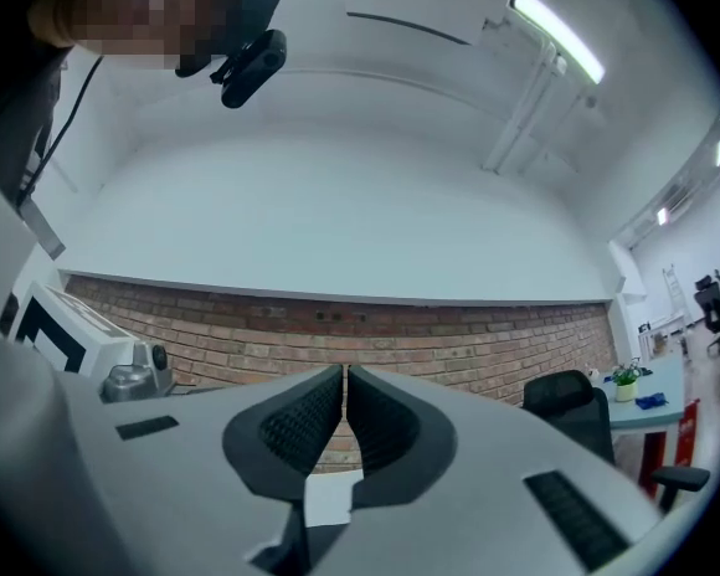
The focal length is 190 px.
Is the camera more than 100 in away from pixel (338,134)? No
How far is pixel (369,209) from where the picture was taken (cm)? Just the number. 96.6
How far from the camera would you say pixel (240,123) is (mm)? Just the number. 1219
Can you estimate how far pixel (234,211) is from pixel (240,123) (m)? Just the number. 1.324
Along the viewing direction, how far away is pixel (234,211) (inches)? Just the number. 32.7
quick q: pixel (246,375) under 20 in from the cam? No
